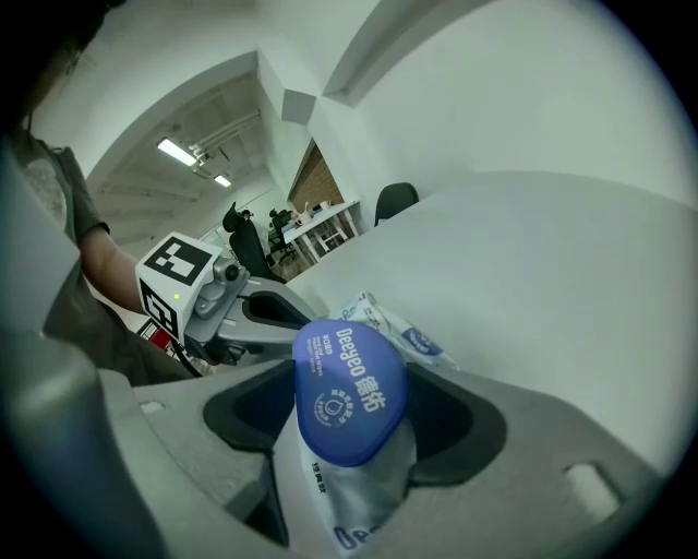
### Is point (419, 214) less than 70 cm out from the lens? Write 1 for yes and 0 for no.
1

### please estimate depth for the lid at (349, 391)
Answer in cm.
8.1 cm

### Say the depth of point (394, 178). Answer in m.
0.926 m

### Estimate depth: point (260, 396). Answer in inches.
2.3 in

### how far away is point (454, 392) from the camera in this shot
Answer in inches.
2.0 in

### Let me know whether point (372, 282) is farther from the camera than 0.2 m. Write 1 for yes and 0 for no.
1

